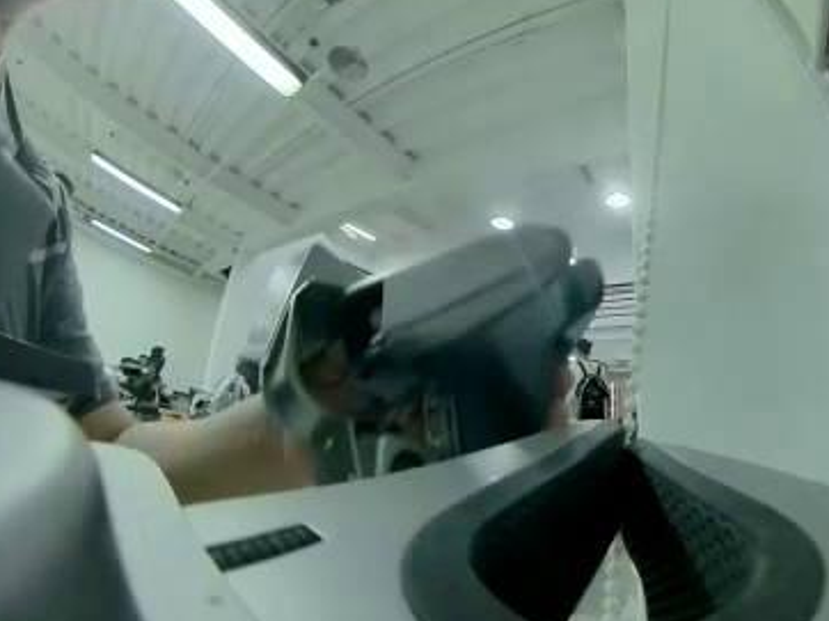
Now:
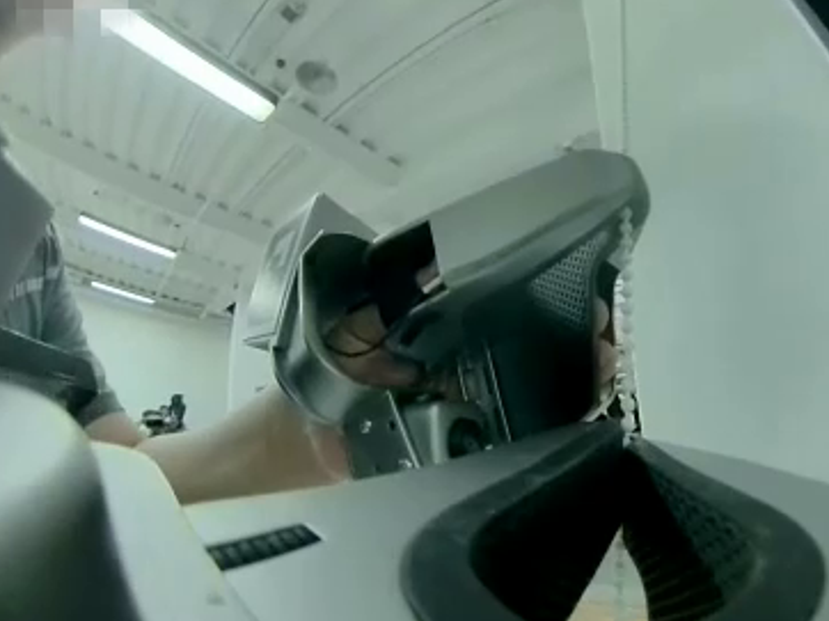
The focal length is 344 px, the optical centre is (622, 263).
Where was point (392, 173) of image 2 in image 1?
[407, 166]
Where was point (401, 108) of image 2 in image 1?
[426, 106]
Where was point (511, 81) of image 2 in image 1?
[538, 96]
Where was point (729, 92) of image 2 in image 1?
[762, 162]
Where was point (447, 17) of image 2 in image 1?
[485, 24]
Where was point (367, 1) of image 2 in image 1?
out of view
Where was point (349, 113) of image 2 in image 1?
[373, 102]
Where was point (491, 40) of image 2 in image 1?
[524, 53]
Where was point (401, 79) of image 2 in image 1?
[431, 77]
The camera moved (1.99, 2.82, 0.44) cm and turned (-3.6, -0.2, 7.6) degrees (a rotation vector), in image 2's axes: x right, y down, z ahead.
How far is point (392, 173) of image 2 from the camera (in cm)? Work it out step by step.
Match in image 1: (407, 166)
Lens distortion: too large to triangulate
Estimated depth ≈ 214.3 cm
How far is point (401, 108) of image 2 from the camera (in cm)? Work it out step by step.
Match in image 1: (426, 106)
Lens distortion: too large to triangulate
Estimated depth ≈ 172.2 cm
